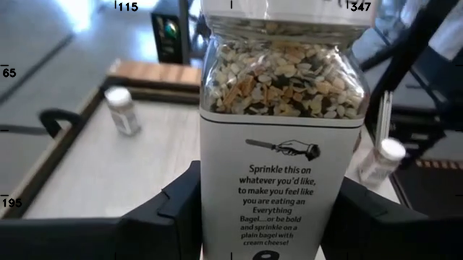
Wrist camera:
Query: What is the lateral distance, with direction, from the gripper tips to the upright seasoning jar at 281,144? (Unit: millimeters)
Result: 3 to the right
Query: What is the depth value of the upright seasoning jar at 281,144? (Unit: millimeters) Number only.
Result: 65
